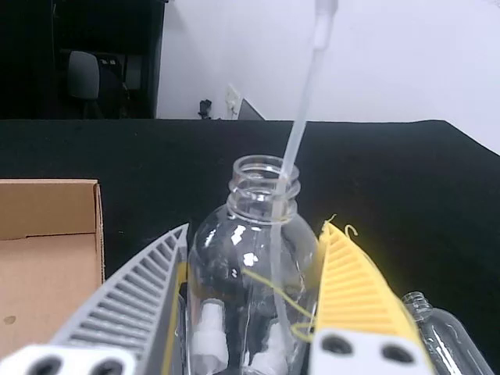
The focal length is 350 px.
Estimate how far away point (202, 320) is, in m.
0.11
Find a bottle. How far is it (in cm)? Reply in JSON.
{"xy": [238, 337], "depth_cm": 10.9}
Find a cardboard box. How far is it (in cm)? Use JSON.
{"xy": [51, 218], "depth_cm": 29.0}
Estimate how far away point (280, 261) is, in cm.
10.6
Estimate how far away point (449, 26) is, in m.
0.75
